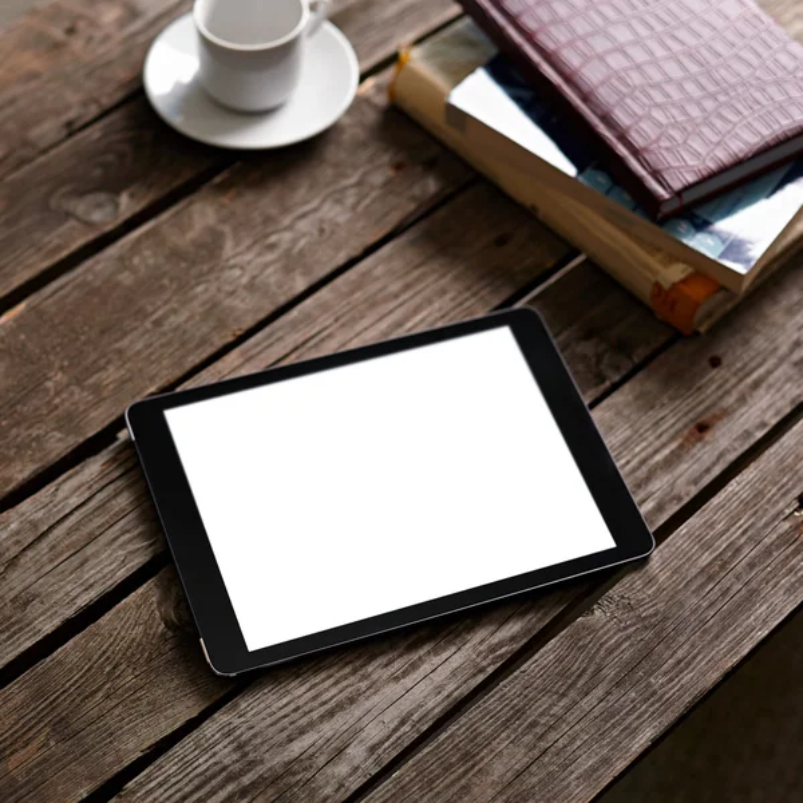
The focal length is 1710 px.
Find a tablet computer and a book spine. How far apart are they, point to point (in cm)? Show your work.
Tablet computer: at (379, 490), depth ~ 92.9 cm
Book spine: at (564, 212), depth ~ 102.7 cm
Gap in the image plane ~ 19.6 cm
Depth gap = 102.7 - 92.9 = 9.8 cm
Total distance = sqrt(gap in the image plane**2 + depth gap**2) = sqrt(19.6**2 + 9.8**2) = 21.9 cm
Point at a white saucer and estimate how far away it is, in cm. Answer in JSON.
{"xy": [237, 126], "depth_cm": 105.4}
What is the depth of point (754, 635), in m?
0.911
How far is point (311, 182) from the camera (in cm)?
105.1
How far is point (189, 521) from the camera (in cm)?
90.5
